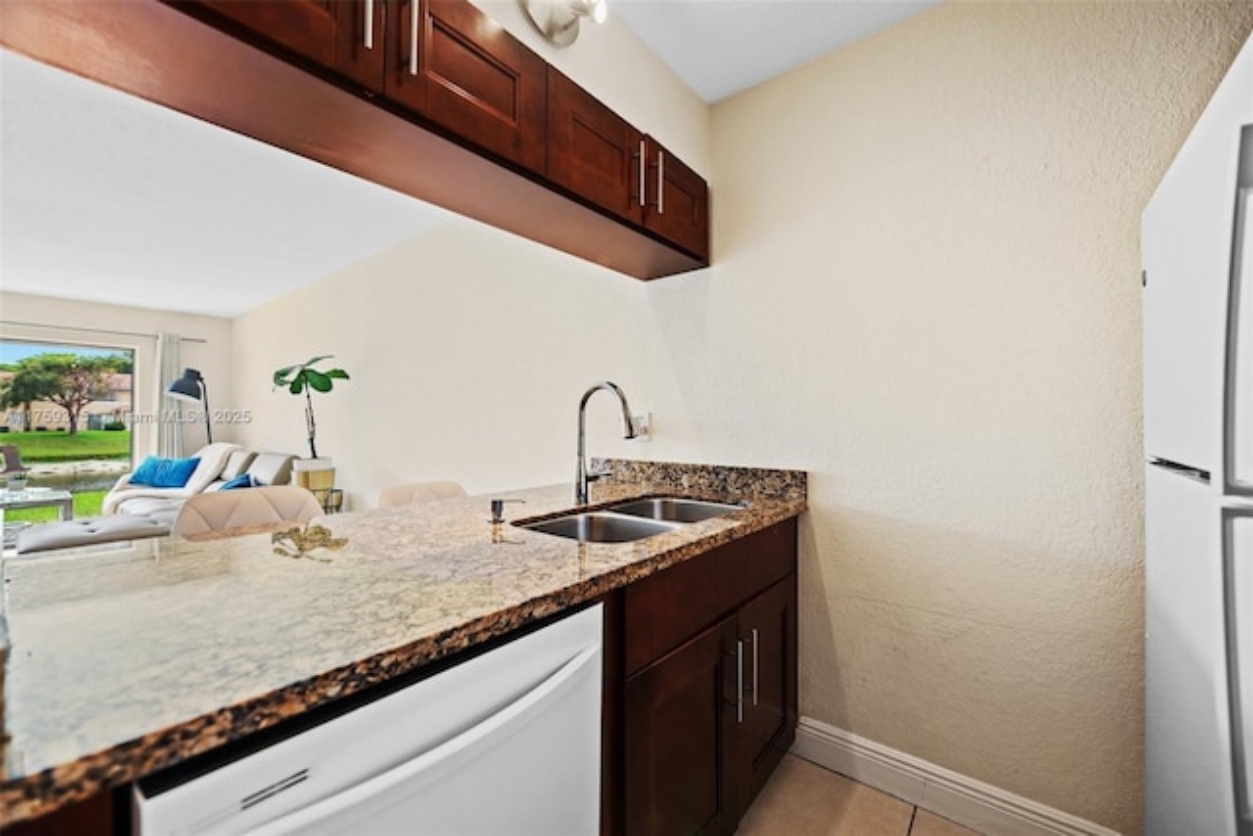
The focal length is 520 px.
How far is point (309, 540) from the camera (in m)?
1.20
